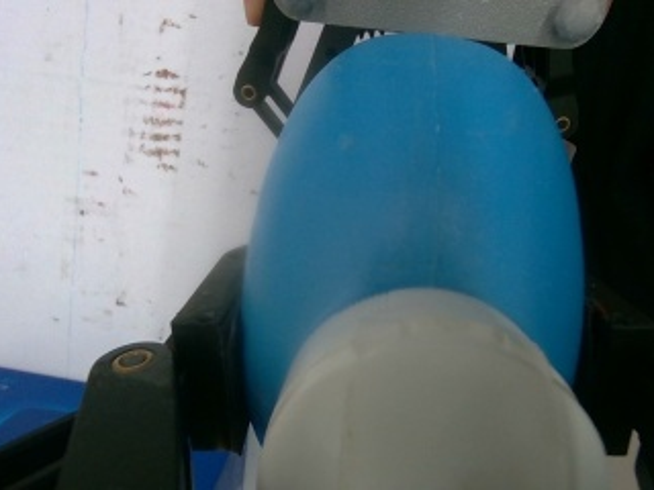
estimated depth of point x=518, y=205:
7 cm.
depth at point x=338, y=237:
7 cm.
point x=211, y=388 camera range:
8 cm.
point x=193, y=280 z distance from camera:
36 cm.
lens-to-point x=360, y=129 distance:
7 cm.
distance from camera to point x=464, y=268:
7 cm.
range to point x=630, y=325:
7 cm.
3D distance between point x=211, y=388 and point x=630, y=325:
7 cm.
